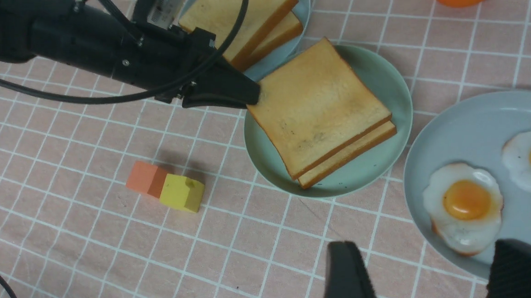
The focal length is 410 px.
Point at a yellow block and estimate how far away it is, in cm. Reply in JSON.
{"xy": [181, 197], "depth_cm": 47.2}
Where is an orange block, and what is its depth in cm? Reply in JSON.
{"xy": [146, 179], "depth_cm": 49.2}
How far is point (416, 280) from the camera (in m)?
0.40
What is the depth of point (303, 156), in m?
0.43
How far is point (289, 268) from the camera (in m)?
0.44
